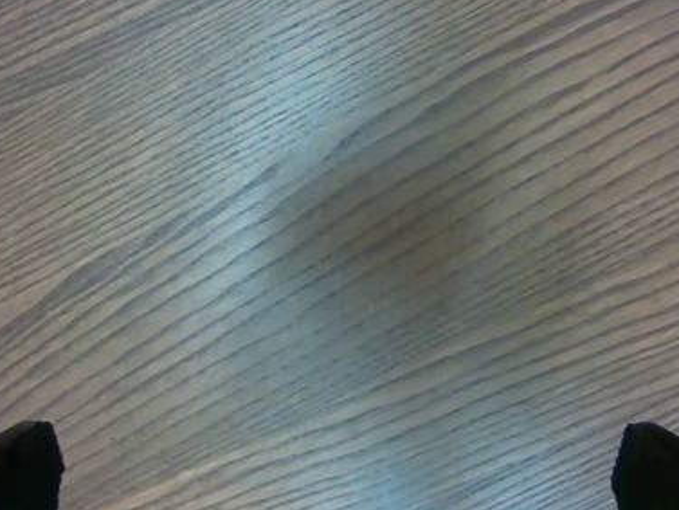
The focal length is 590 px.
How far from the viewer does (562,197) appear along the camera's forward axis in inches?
11.00

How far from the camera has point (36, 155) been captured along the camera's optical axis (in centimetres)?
27.9

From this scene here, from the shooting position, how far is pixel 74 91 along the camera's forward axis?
274mm

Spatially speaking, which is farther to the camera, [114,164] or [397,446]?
[397,446]

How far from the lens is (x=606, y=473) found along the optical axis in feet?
1.00

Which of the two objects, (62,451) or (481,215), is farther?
(62,451)

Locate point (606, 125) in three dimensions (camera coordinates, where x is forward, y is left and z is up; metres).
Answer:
(0.273, -0.125, 0.061)

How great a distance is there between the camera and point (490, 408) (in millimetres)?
299

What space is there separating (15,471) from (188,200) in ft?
0.69

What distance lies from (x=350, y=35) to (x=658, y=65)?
14.2 centimetres

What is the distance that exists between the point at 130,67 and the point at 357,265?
0.14 metres

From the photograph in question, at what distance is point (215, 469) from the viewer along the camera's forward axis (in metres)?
0.31

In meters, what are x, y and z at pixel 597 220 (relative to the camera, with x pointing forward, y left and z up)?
(0.281, -0.123, 0.017)

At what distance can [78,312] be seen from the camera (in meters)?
0.29

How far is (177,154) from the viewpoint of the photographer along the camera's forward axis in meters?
0.28

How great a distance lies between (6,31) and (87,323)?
0.15 meters

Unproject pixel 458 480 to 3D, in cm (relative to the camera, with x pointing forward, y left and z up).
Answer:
(30.6, -6.1, -11.6)

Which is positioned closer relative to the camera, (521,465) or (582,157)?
(582,157)

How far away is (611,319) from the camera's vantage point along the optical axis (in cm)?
29.0

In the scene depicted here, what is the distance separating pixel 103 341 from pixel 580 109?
0.850 ft

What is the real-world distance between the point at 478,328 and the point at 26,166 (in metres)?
0.24
